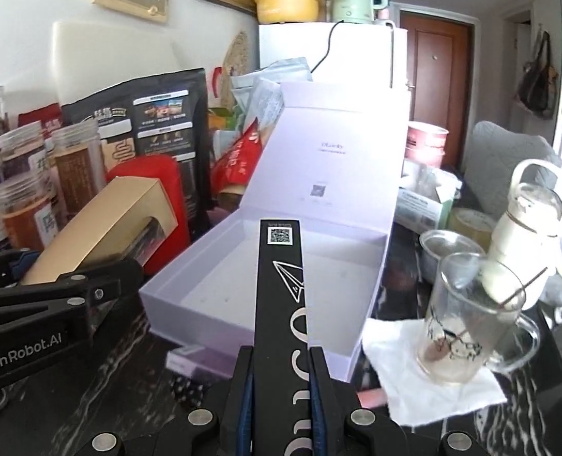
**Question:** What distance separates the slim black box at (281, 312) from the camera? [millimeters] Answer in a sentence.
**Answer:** From where the picture was taken, the slim black box at (281, 312) is about 113 millimeters away.

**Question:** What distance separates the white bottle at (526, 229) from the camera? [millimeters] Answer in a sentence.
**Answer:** From where the picture was taken, the white bottle at (526, 229) is about 297 millimeters away.

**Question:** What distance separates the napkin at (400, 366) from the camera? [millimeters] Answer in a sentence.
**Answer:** From where the picture was taken, the napkin at (400, 366) is about 277 millimeters away.

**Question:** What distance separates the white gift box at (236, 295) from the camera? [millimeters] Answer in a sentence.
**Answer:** From where the picture was taken, the white gift box at (236, 295) is about 379 millimeters away.

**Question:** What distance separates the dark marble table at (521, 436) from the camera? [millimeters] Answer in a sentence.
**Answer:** From where the picture was taken, the dark marble table at (521, 436) is about 183 millimeters away.

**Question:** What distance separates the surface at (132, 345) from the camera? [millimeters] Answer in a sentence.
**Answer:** From where the picture was taken, the surface at (132, 345) is about 306 millimeters away.

